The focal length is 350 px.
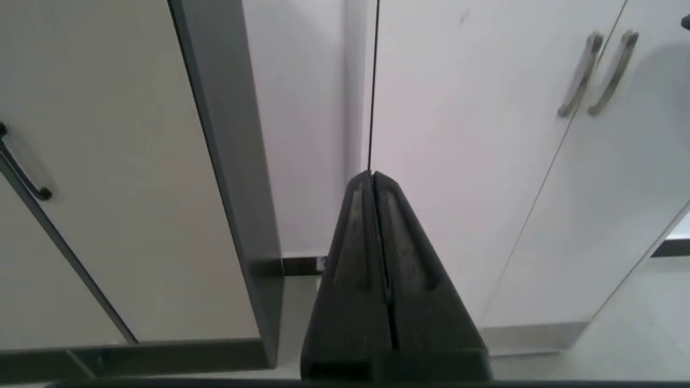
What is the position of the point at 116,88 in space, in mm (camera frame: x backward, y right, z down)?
(-335, -217, -106)

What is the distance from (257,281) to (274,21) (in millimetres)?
400

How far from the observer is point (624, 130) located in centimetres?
40.4

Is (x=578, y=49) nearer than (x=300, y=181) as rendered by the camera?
Yes

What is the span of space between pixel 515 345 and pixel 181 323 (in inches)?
25.44

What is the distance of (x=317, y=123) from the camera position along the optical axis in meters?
0.635

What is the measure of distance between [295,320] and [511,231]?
20.48 inches

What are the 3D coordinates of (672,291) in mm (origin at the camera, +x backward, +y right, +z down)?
(-882, 830, 232)

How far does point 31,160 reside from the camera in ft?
1.221

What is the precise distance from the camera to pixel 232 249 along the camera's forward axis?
1.551 ft

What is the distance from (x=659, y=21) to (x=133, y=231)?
2.019 ft

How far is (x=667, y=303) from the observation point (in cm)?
86.2

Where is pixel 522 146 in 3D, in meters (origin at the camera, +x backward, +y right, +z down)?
(-0.413, 0.210, -0.063)

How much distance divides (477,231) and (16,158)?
1.783 feet

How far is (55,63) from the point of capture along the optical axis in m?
0.317

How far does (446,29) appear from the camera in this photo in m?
0.328

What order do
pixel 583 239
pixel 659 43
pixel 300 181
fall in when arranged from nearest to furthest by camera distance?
pixel 659 43, pixel 583 239, pixel 300 181

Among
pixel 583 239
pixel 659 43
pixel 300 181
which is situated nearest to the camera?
pixel 659 43

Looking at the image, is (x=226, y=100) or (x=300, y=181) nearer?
(x=226, y=100)

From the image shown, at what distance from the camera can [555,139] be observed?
0.411 m

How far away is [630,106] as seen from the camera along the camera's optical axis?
386mm

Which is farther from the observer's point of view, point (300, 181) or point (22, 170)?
point (300, 181)

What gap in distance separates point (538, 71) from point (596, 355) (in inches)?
28.49
